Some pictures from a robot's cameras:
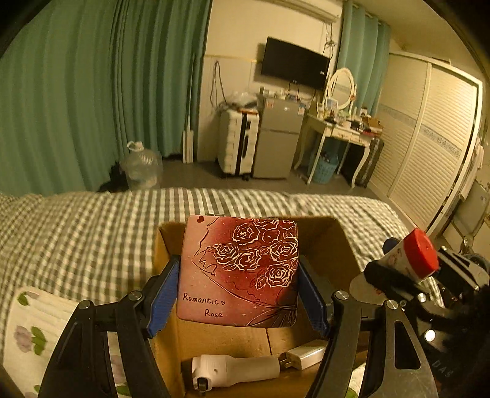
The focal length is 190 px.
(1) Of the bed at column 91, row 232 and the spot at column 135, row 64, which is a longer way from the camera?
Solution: the spot at column 135, row 64
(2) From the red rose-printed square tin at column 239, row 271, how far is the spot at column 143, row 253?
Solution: approx. 8.5 inches
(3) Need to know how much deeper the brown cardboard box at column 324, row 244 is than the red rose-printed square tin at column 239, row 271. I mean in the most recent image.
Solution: approx. 5.7 inches
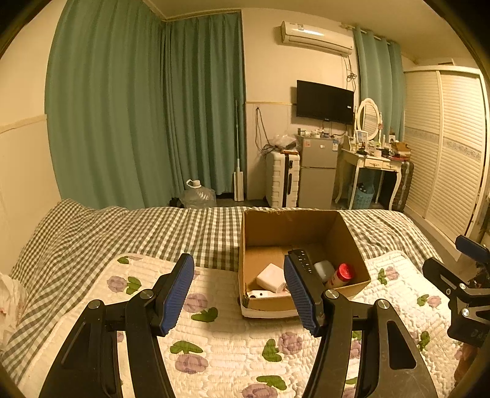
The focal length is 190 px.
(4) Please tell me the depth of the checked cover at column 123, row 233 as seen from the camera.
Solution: approx. 18.0 inches
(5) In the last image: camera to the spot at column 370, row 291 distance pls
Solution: approx. 12.3 inches
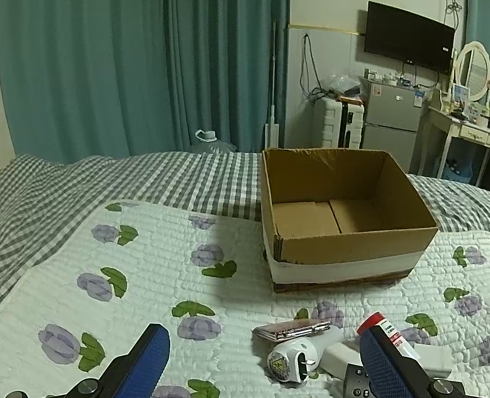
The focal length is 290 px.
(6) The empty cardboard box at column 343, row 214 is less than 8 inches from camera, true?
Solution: no
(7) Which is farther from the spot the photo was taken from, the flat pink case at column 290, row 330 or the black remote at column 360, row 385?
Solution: the flat pink case
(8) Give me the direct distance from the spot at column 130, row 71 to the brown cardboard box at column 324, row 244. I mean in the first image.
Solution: approx. 83.1 inches
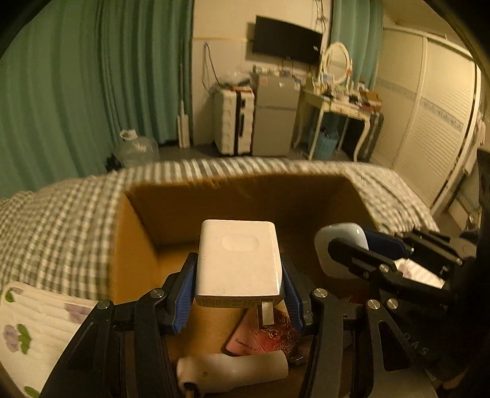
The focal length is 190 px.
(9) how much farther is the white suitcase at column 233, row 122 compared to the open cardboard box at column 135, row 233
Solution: approx. 51.7 inches
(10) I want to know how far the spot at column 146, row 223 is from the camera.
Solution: approx. 6.5 inches
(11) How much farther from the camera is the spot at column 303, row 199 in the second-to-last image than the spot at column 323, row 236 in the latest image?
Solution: 14.3 inches
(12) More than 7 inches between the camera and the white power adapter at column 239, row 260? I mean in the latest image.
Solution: no
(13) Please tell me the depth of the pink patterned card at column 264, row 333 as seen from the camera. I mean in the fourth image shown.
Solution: approx. 6.5 inches
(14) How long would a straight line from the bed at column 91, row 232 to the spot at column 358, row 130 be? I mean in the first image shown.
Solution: approx. 88.9 inches
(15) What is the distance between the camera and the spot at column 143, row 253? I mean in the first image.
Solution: approx. 10.2 inches
